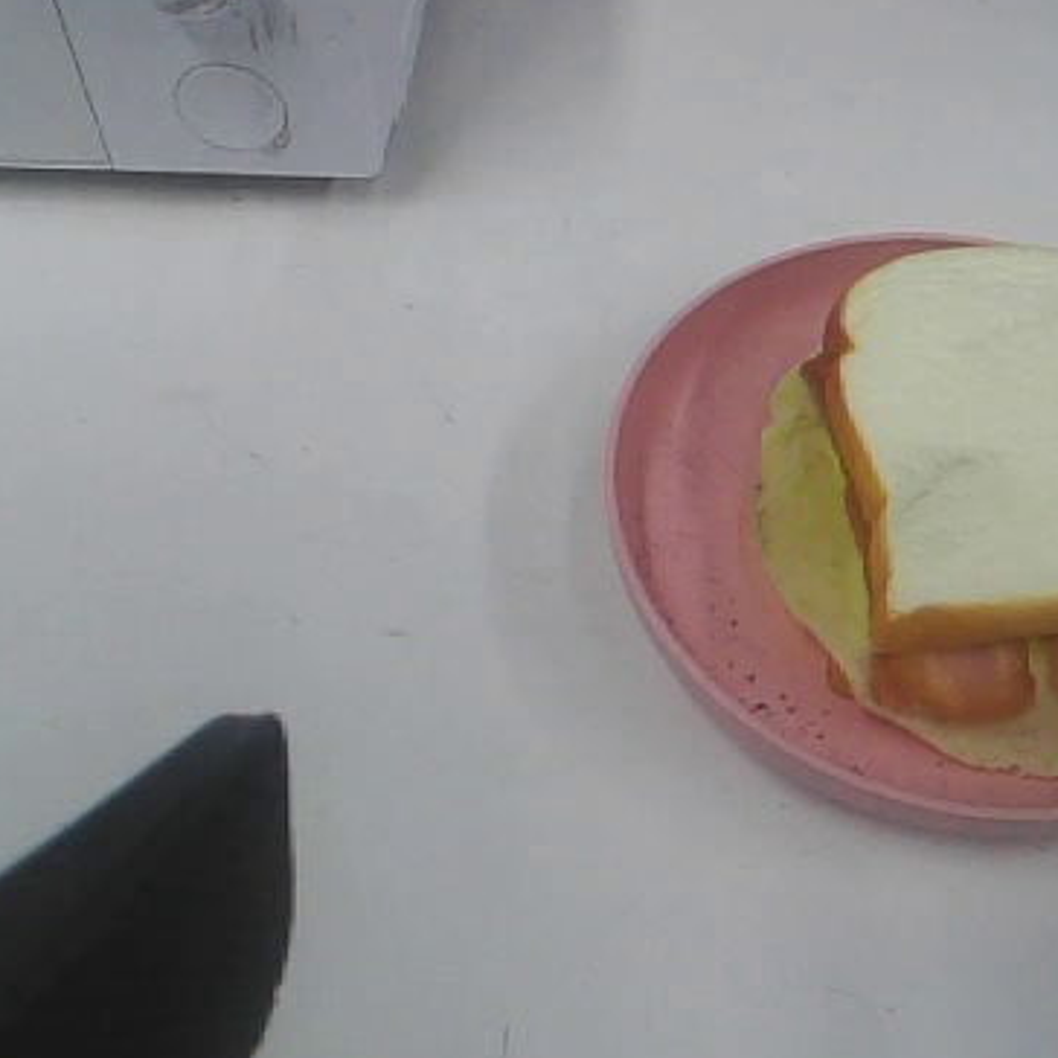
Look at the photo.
Taking the small round button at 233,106 as reference, the sandwich appears on the right side in the photo.
The small round button is the target; the vertical direction the pink plate at 693,411 needs to travel in the image is up.
Sliding the small round button over to the sandwich would move it in the image in this vertical direction: down.
to get centred horizontally in the frame, the pink plate at 693,411 needs to go left.
